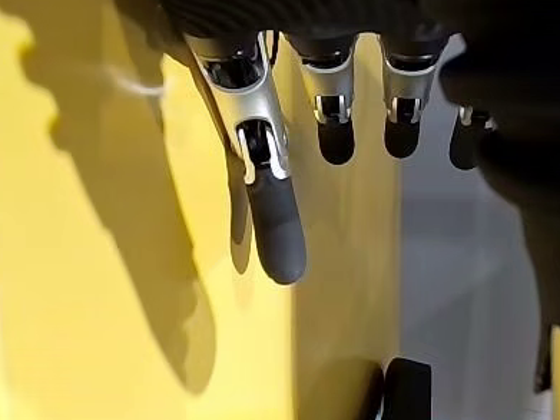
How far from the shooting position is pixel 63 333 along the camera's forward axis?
8.7 centimetres

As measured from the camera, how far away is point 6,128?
0.256 ft

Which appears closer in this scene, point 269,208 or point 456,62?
point 456,62

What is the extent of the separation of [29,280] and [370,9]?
75 millimetres

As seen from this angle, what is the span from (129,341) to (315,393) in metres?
0.15

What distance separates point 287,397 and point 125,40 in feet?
0.50

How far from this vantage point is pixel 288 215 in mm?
139

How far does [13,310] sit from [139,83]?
52 mm

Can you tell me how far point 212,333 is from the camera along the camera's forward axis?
13.9 centimetres

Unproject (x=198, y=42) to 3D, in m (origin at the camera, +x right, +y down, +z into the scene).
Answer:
(-0.018, -0.039, 0.114)

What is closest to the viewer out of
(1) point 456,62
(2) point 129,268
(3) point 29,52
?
(1) point 456,62

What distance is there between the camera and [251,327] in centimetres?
16.2

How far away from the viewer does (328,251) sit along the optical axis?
24.3 centimetres

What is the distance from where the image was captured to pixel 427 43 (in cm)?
14.2

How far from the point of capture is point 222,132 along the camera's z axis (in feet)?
0.46

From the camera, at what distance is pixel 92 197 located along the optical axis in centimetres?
9.3

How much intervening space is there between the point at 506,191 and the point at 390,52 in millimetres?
114

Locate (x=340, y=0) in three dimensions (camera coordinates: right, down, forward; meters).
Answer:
(0.011, -0.038, 0.084)

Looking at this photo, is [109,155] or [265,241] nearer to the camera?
[109,155]

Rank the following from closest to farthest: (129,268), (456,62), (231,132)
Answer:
(456,62)
(129,268)
(231,132)

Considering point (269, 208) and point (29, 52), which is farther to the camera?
point (269, 208)

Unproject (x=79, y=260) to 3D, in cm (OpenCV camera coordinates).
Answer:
(-3.6, 1.0, 9.0)
